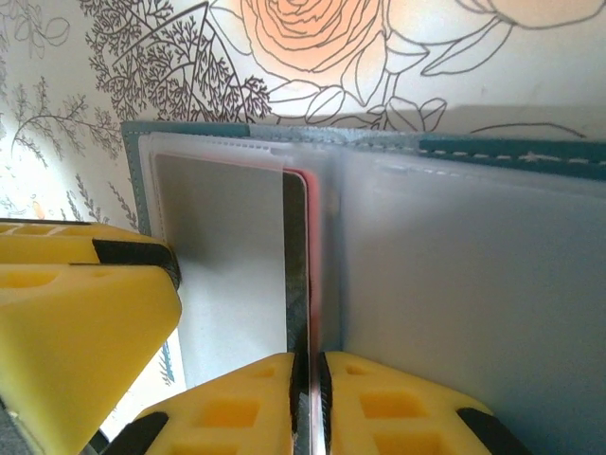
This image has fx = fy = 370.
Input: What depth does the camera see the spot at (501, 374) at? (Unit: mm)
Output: 61 mm
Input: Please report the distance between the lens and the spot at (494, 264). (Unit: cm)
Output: 5.7 cm
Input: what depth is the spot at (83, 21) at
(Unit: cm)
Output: 11.8 cm
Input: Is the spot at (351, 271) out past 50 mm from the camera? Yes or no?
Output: yes
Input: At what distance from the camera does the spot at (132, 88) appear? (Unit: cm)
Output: 11.4 cm
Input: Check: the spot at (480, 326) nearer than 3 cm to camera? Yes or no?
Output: no
